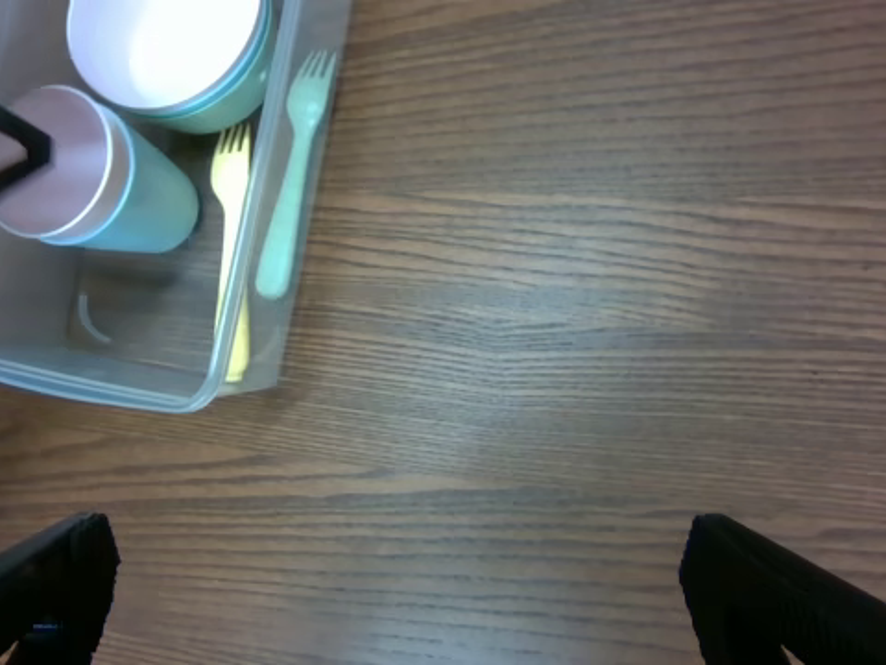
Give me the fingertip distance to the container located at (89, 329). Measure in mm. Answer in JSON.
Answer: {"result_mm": 364}
